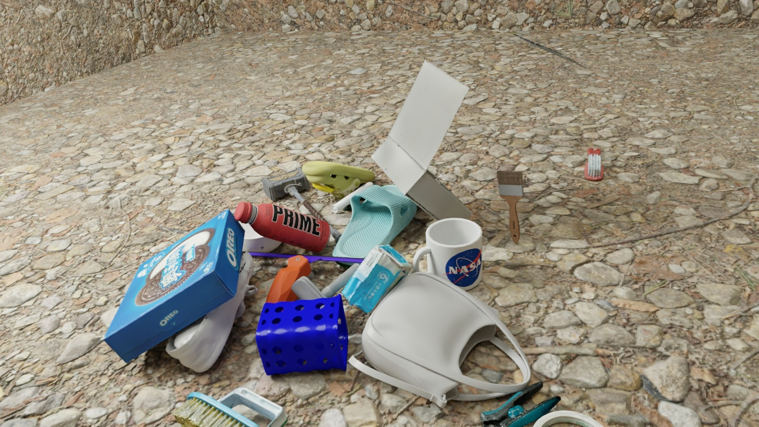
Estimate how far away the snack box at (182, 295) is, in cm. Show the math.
Endpoints: (106, 333), (243, 243)
Physical span ≈ 26.4 cm
Apparent span = √((243 - 106)² + (333 - 243)²) = 164 px
Focal length ≈ 540 px
Distance from the camera = focal length × physical span / apparent span = 540 × 26.4 / 164 = 86.9 cm
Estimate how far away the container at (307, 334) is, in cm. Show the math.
Endpoints: (255, 335), (348, 335)
Physical span ≈ 13.3 cm
Apparent span = 348 - 255 = 93 px
Distance from the camera = focal length × physical span / apparent span = 540 × 13.3 / 93 = 77.2 cm
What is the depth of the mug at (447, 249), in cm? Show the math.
Endpoints: (462, 218), (463, 289)
Physical span ≈ 11.9 cm
Apparent span = √((463 - 462)² + (289 - 218)²) = 71 px
Distance from the camera = focal length × physical span / apparent span = 540 × 11.9 / 71 = 90.5 cm
